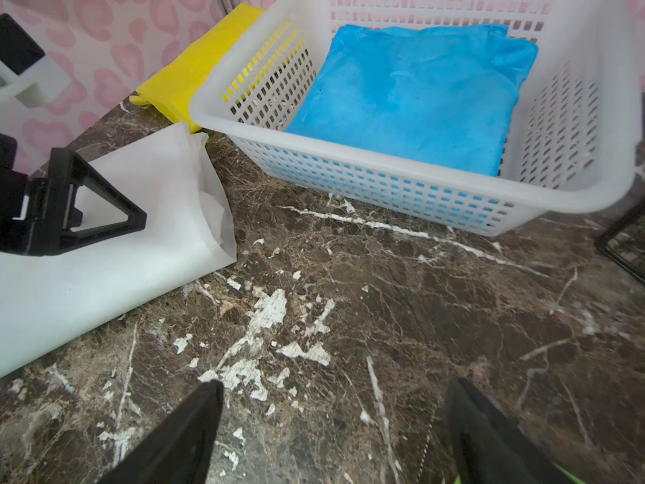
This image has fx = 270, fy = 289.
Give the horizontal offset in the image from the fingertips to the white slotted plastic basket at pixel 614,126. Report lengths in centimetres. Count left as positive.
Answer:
-18.8
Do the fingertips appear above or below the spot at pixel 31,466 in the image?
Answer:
above
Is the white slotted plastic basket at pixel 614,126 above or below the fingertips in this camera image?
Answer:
above
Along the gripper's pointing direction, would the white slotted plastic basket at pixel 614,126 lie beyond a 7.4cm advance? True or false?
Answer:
true
